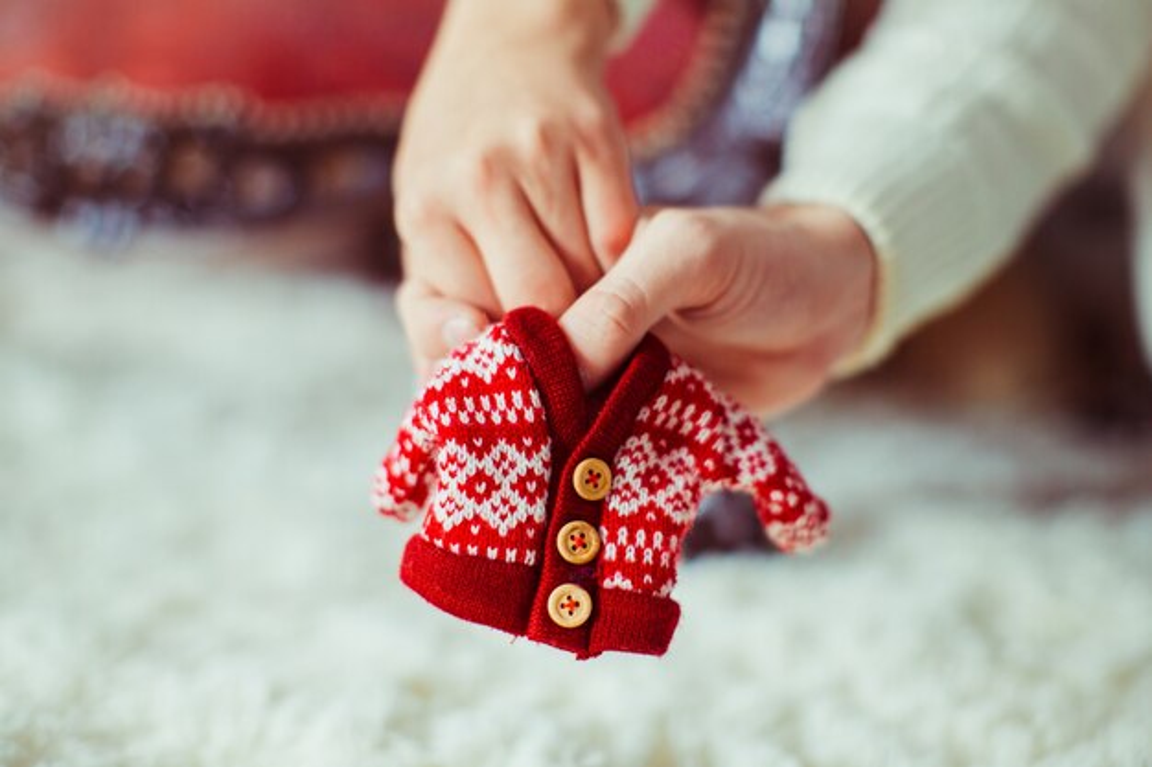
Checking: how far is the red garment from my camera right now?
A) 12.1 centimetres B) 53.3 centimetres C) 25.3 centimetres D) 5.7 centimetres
B)
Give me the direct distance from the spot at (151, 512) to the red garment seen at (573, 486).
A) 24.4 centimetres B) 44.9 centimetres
A)
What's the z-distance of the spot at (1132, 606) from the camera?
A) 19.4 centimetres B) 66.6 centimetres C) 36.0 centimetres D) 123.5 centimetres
B)
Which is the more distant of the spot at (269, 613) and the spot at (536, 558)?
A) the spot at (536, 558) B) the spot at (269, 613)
B)
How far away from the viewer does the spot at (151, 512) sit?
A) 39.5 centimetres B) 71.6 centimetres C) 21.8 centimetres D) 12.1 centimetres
B)
